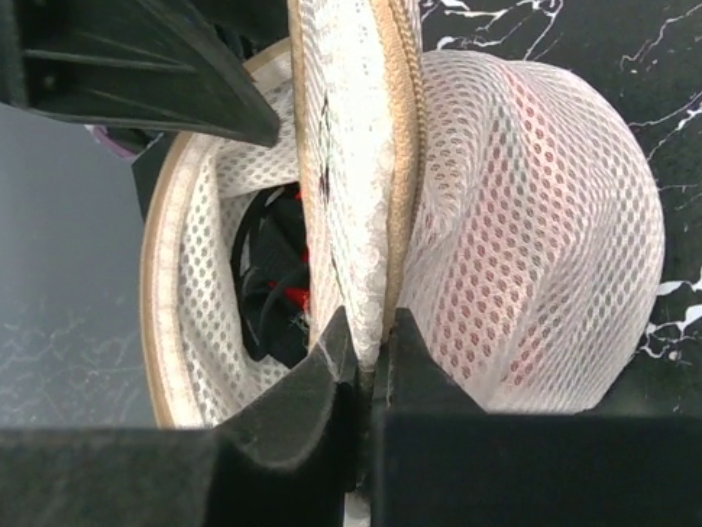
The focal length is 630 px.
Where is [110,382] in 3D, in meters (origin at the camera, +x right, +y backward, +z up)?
(-0.166, -0.455, -0.083)

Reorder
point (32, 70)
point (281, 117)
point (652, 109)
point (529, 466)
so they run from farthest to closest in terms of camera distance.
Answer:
1. point (652, 109)
2. point (281, 117)
3. point (32, 70)
4. point (529, 466)

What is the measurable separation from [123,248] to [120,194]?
43 mm

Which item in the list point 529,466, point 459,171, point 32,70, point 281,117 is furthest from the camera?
point 281,117

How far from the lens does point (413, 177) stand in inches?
4.02

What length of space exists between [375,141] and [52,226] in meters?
0.499

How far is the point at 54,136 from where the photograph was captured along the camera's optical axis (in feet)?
1.816

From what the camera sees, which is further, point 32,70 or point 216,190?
point 216,190

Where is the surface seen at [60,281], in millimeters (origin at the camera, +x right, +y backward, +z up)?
(-227, -514, -14)

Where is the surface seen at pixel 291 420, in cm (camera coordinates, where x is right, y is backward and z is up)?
(-0.7, -8.0, -2.0)

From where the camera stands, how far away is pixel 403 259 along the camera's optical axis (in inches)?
4.22

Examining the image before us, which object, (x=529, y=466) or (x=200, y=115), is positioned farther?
(x=200, y=115)

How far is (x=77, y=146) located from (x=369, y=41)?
490 mm

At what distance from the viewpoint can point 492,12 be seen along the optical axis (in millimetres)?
310

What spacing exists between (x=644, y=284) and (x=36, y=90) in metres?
0.211

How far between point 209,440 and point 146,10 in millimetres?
182

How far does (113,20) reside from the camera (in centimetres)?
19.3

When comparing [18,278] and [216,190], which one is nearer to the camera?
[216,190]

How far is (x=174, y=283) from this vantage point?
23.8cm

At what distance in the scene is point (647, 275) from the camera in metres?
0.213

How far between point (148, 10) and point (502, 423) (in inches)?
7.39

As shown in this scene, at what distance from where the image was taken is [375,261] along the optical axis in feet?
0.347

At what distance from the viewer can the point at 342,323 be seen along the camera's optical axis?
127mm
